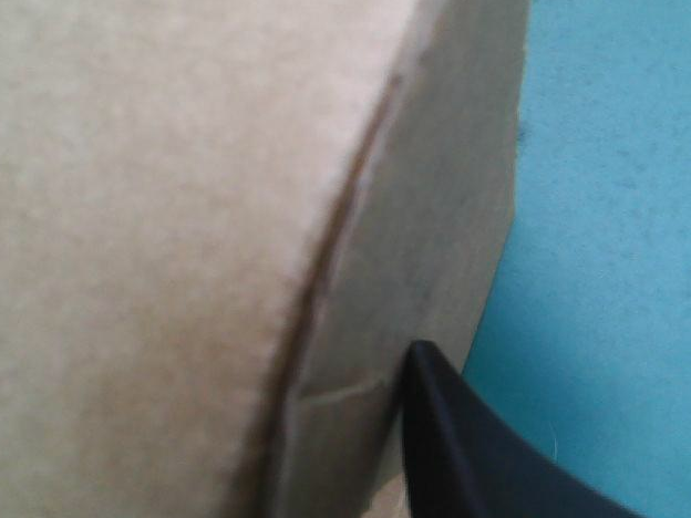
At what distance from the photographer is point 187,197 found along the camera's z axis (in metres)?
0.06

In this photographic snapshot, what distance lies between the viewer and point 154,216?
6.3 centimetres

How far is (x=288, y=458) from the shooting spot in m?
0.07

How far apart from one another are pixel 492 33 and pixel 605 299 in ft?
0.51

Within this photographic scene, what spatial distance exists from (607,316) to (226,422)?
190 millimetres

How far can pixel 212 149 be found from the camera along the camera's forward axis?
0.208 feet

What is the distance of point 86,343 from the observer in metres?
0.06

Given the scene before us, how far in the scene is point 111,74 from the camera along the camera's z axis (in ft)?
0.23

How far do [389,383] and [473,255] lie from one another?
0.185 feet

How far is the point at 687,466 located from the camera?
0.657ft

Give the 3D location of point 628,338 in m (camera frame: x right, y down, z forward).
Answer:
(0.106, 0.030, 0.209)

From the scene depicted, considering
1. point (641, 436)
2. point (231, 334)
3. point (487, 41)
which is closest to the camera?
point (231, 334)

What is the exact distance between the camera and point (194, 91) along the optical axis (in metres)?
0.07

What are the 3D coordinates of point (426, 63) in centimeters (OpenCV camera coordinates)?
(1.0, -2.3, 6.5)

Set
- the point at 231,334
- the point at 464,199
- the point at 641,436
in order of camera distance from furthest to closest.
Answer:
the point at 641,436, the point at 464,199, the point at 231,334

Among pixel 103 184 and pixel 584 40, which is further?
pixel 584 40

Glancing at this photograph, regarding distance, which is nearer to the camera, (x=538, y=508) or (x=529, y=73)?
(x=538, y=508)

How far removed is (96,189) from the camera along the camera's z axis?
66 millimetres

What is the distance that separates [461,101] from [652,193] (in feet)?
0.53

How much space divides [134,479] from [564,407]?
19.0cm

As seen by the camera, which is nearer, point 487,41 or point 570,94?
point 487,41

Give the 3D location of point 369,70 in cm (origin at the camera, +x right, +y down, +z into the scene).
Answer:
(0.3, -2.1, 6.0)
